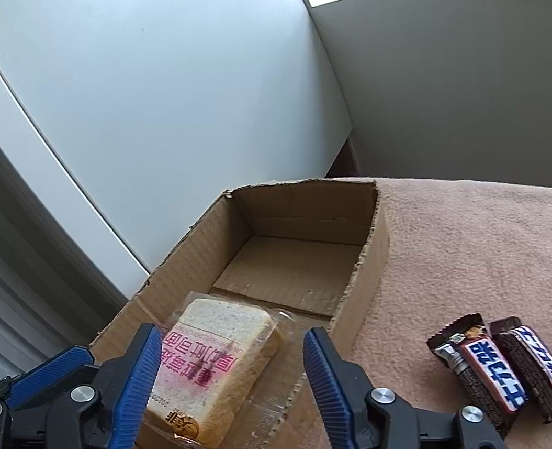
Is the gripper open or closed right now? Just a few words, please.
It is open
Tell me the distance from the viewpoint to point [254, 171]. Answer in inches. Tell me briefly.
Looks like 18.5 in.
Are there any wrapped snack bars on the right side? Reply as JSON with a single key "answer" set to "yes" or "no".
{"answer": "yes"}
What depth would a depth sensor at the camera report for the open cardboard box located at [372, 254] in inches? Tell me briefly.
Estimated at 8.0 in.
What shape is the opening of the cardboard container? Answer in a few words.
Roughly rectangular
